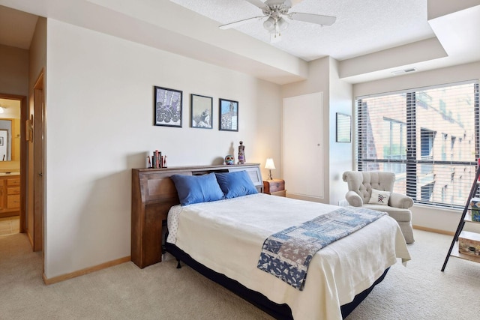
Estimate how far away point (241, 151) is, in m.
4.141
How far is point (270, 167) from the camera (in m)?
4.543
